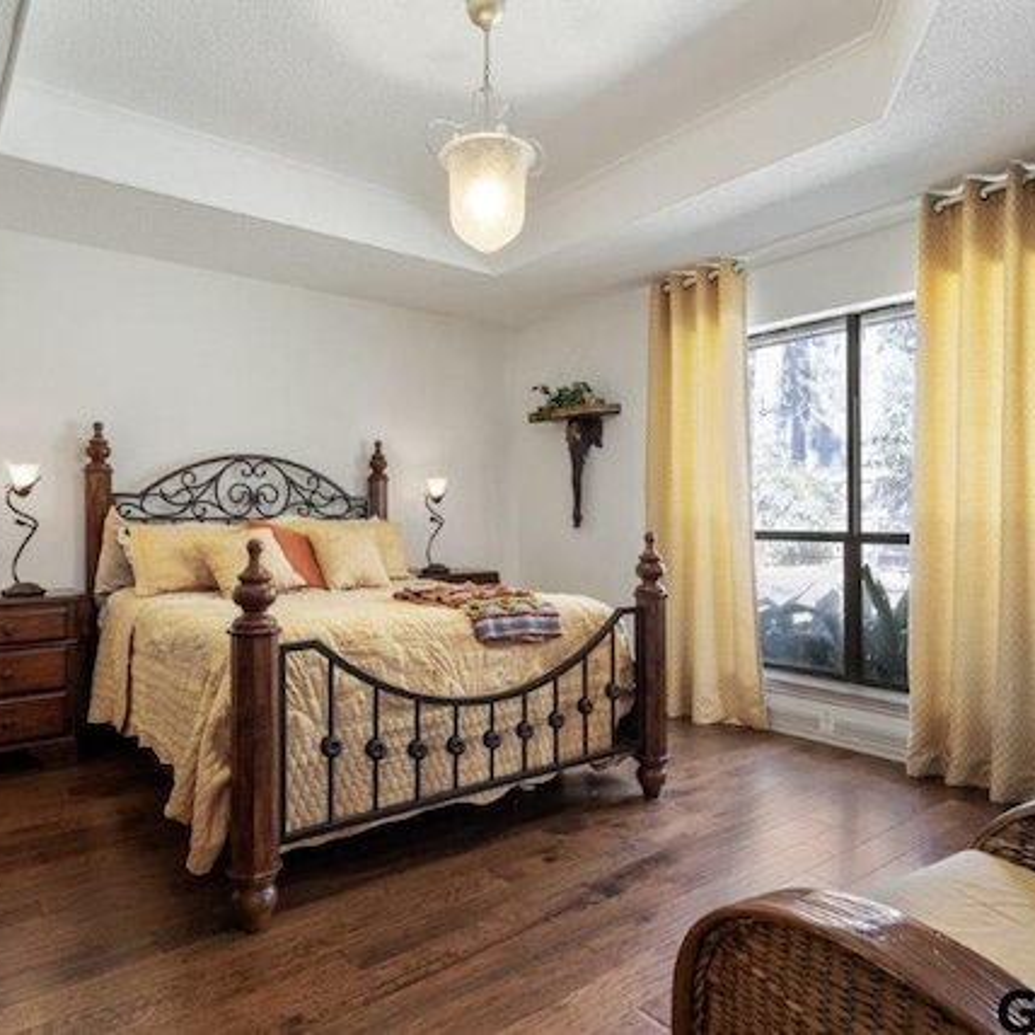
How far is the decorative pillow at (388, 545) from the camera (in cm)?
421.5
